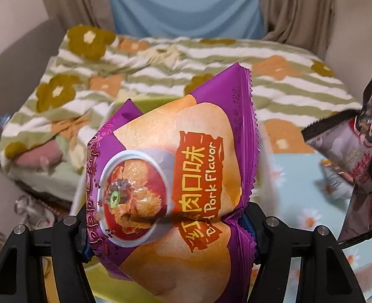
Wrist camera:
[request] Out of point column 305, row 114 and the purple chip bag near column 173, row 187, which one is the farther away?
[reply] Point column 305, row 114.
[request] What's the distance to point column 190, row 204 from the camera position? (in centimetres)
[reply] Roughly 6.3 centimetres.
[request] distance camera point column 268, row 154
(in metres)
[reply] Roughly 0.244 metres.
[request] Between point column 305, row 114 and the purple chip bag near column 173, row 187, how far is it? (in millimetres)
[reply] Roughly 827 millimetres.
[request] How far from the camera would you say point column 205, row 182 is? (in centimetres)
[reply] Roughly 6.7 centimetres.
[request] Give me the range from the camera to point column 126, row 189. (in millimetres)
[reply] Roughly 61 millimetres.
